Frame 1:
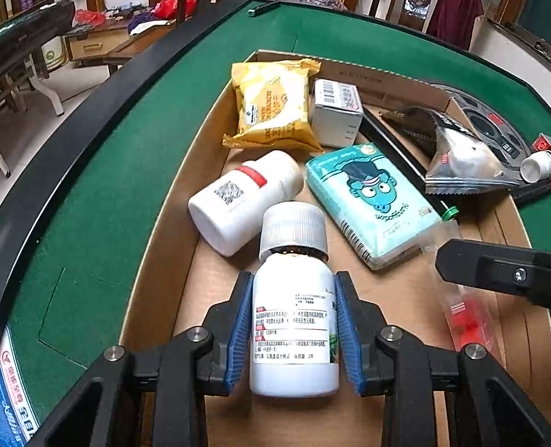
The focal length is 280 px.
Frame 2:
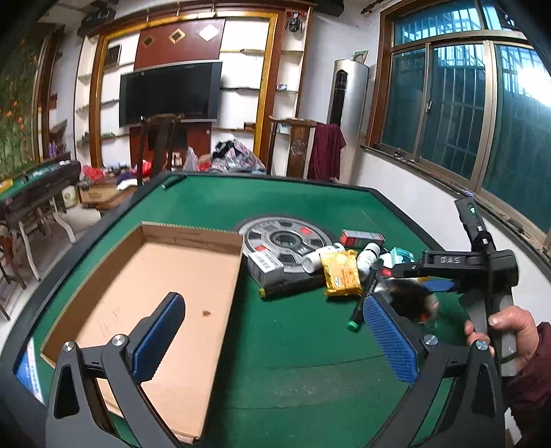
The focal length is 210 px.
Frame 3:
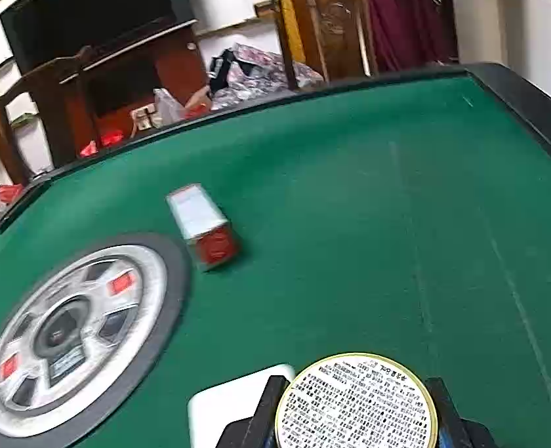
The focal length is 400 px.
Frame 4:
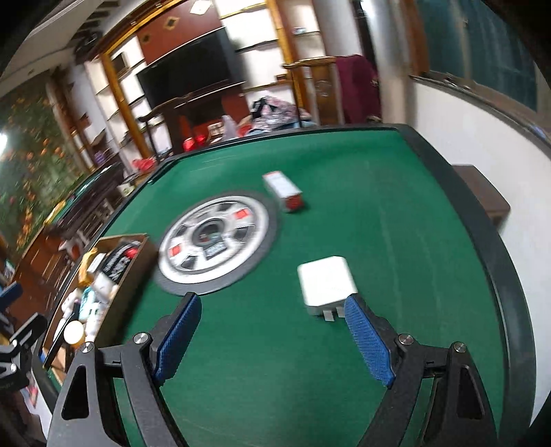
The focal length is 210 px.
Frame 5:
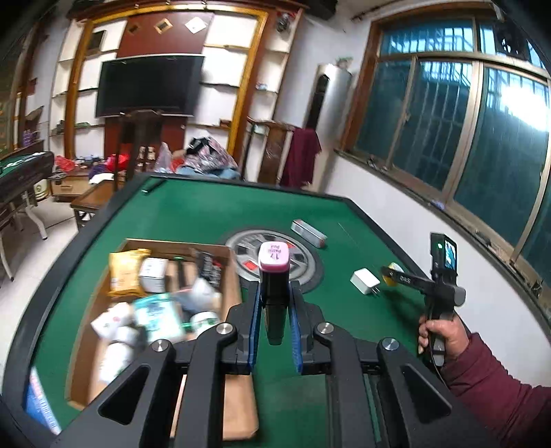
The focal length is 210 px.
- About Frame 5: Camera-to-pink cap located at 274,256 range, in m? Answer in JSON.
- {"value_m": 0.093}
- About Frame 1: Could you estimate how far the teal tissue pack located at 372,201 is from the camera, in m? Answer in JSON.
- {"value_m": 0.148}
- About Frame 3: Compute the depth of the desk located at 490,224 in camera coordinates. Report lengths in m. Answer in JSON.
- {"value_m": 0.226}
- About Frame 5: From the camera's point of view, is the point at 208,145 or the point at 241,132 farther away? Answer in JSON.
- {"value": "point at 241,132"}
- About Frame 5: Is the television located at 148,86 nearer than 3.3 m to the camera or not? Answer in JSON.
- {"value": true}
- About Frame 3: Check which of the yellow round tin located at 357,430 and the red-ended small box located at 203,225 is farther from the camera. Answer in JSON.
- {"value": "red-ended small box"}
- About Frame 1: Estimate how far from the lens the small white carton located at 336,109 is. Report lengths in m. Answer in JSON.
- {"value_m": 0.172}
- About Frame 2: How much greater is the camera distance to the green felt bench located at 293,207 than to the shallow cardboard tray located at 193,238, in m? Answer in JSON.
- {"value_m": 0.224}
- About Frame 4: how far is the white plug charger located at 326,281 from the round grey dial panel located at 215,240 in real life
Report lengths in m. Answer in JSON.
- {"value_m": 0.177}
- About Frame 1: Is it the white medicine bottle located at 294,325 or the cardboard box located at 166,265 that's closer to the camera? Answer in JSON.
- {"value": "white medicine bottle"}
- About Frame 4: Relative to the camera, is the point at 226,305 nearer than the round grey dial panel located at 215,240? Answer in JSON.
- {"value": true}
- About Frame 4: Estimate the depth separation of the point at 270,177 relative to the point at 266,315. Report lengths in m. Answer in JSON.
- {"value_m": 0.144}
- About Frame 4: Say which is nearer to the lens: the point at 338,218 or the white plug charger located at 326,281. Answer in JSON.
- {"value": "white plug charger located at 326,281"}
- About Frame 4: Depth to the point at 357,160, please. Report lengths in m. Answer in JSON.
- {"value_m": 0.372}
